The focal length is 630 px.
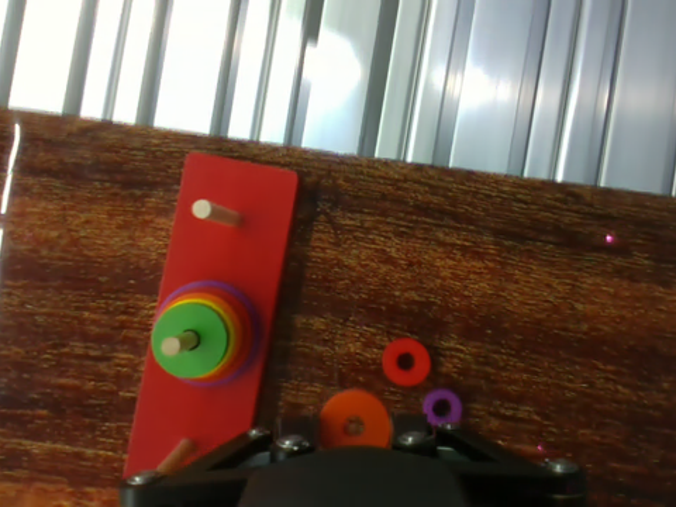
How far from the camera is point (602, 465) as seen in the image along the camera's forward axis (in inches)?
12.82

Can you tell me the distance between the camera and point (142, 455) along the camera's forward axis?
33.3 centimetres

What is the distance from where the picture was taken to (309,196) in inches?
13.34

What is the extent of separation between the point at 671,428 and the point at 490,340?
0.337 feet

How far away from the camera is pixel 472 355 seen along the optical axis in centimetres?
33.1

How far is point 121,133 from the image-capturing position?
0.34 m

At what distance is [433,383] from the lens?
0.33m

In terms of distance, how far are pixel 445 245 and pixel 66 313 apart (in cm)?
20.4

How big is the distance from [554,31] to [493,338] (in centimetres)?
16.6

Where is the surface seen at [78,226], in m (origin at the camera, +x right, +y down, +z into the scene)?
(-0.138, -0.015, 0.345)

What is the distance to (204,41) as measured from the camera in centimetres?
34.7

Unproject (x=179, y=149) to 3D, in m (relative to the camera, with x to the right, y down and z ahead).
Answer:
(-0.084, -0.055, 0.343)

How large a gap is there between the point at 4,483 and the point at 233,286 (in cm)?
16.2

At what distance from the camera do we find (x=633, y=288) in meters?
0.33

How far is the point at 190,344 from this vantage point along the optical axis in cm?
28.5

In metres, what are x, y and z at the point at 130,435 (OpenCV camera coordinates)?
(-0.109, 0.096, 0.342)

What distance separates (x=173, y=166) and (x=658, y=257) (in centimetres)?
25.9

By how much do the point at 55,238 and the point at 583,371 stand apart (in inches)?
11.28
